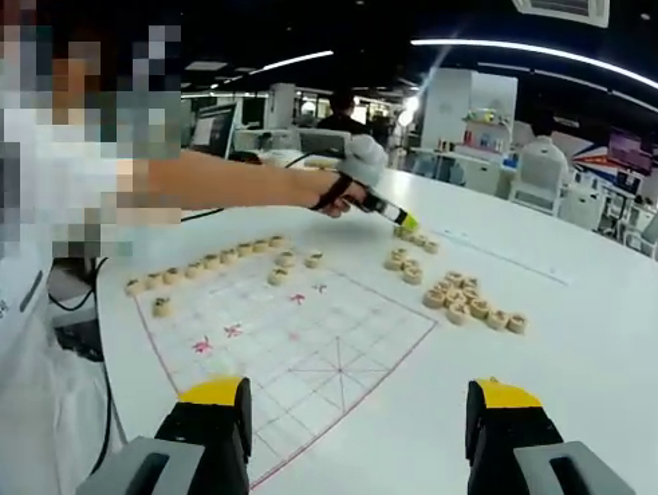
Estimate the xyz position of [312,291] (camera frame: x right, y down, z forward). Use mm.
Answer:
(-20, 53, 340)

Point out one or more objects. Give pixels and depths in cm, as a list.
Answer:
- paper chessboard (312, 356): 24.4 cm

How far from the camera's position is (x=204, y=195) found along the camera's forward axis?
1.159 ft

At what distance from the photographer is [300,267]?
0.391 m

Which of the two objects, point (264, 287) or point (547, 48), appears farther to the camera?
point (547, 48)

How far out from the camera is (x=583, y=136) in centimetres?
330.3

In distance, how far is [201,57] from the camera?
4.077 metres

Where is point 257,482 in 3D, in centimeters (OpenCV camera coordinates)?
(-5.1, 15.0, 13.1)

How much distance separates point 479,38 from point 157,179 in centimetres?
450.7

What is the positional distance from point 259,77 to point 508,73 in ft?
16.113

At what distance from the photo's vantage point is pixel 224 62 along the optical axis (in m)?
4.470

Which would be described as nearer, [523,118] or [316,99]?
[523,118]

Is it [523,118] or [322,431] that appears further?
[523,118]

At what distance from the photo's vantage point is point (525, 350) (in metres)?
0.236

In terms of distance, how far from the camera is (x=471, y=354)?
0.241 m

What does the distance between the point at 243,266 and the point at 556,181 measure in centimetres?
256.0

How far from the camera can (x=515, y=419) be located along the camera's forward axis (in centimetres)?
6.2

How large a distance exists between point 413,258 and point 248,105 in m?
5.765
